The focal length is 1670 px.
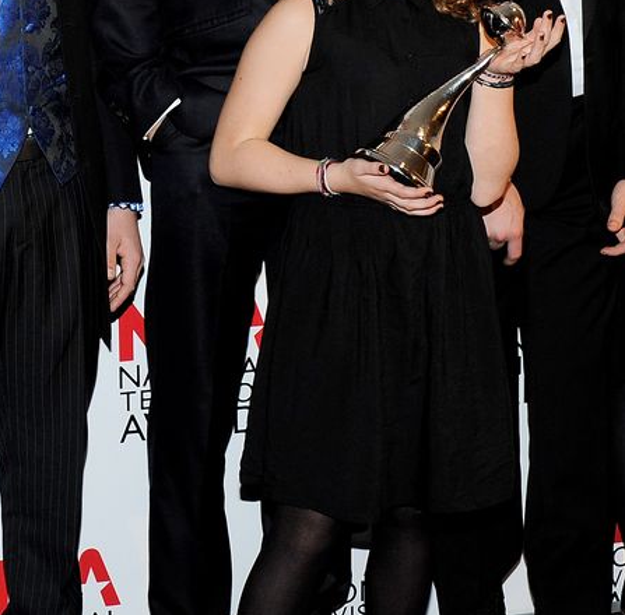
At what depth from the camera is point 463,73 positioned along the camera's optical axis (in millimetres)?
2536

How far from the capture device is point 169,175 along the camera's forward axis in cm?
298

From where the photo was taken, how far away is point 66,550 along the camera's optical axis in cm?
301

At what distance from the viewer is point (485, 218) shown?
2.97 meters

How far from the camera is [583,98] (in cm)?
311

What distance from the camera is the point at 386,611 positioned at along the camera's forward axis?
9.08ft

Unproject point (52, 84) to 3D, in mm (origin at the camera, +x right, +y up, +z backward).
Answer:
(-438, 375, -2786)

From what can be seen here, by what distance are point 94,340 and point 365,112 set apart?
713 mm

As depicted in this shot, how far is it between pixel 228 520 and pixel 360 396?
1.06m

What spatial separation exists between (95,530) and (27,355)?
2.38 feet

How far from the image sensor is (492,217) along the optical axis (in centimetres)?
297

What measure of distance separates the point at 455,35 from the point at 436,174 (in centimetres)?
22

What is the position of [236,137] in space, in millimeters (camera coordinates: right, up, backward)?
(-117, 263, -2578)

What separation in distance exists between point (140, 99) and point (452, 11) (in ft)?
1.94

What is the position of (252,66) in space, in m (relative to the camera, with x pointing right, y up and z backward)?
(-0.09, 0.37, -2.57)

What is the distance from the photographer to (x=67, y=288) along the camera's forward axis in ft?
9.45

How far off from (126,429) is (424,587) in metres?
0.94

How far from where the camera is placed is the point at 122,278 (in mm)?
3088
